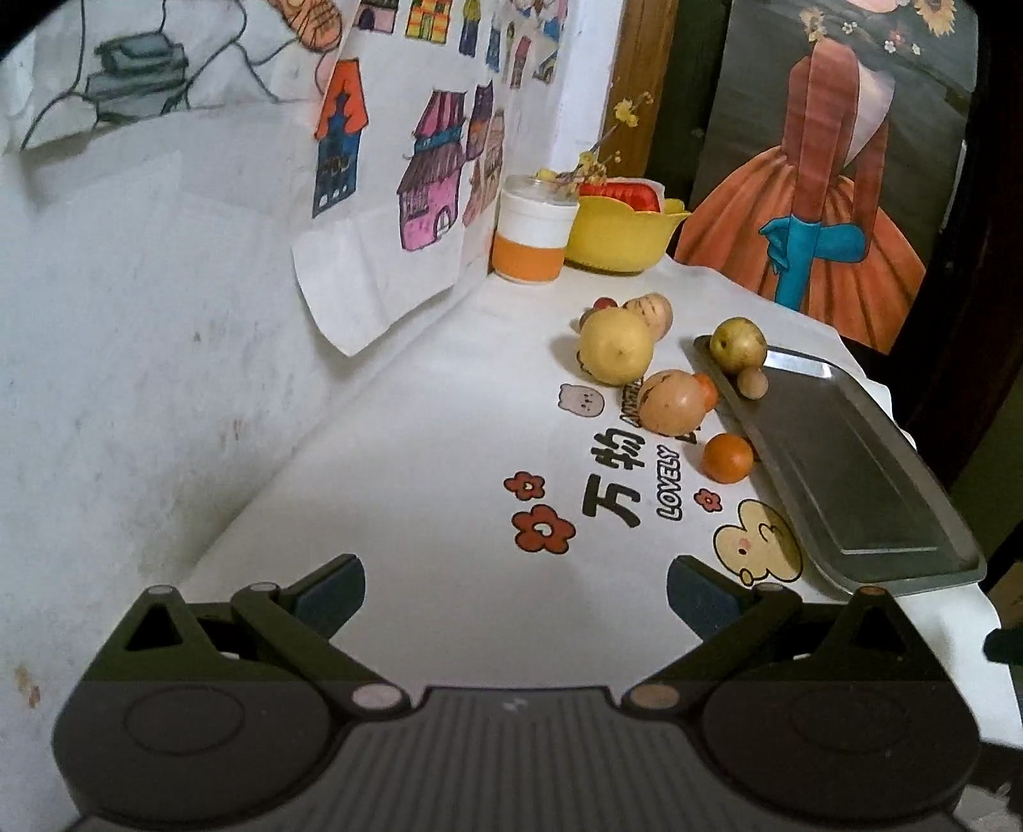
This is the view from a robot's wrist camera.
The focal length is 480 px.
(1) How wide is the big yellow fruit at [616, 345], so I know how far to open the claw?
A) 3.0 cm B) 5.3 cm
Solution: B
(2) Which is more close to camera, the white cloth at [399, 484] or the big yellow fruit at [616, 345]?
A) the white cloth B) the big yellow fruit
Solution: A
